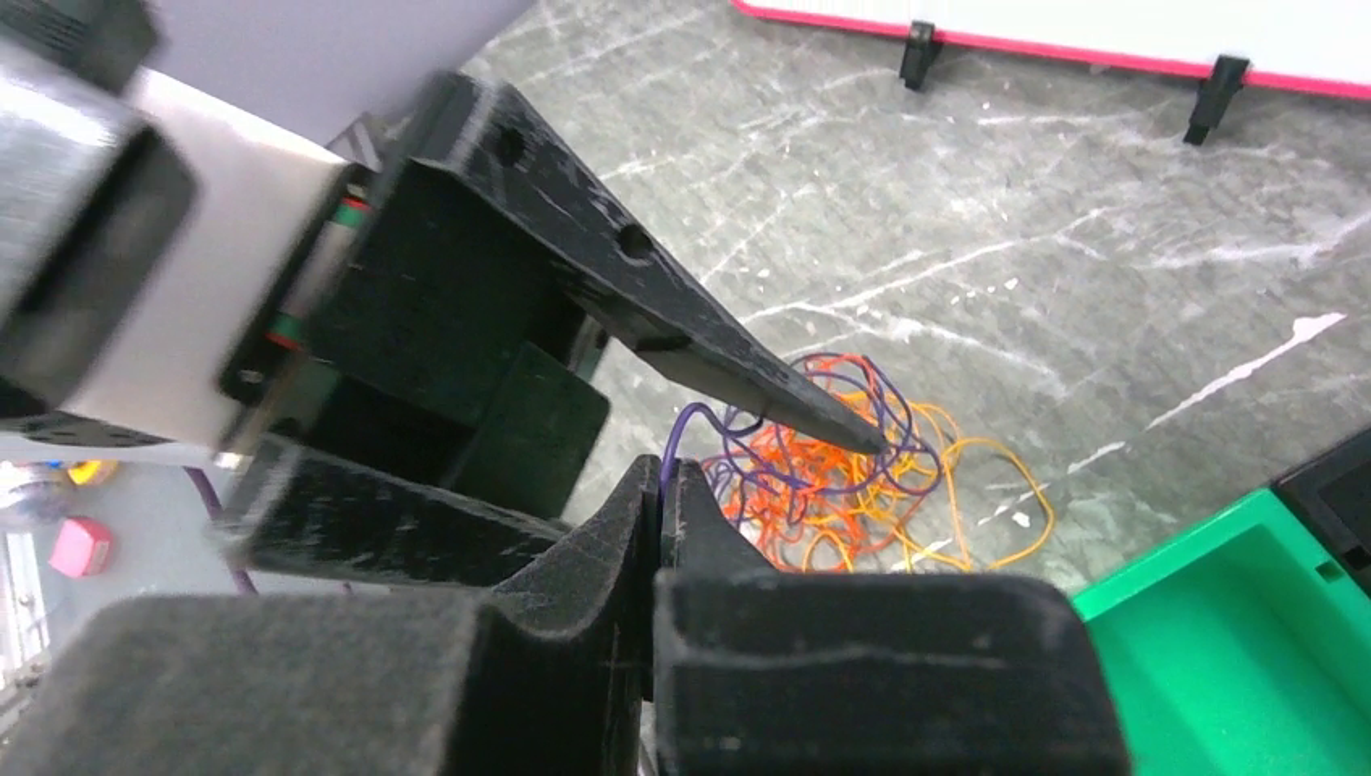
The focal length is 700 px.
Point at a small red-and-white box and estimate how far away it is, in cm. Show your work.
Pixel: (78, 558)
Edges: (72, 576), (93, 520)
Size in the image = √((93 - 72)² + (576 - 520)²) = 60 px
Actual size ≈ 5.0 cm
Distance = focal length · actual size / size in the image = 700 · 5.0 / 60 = 58.3 cm
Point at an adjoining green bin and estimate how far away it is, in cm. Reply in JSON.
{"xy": [1231, 618], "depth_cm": 32.5}
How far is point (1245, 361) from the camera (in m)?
0.343
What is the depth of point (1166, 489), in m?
0.345
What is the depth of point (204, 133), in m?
0.111
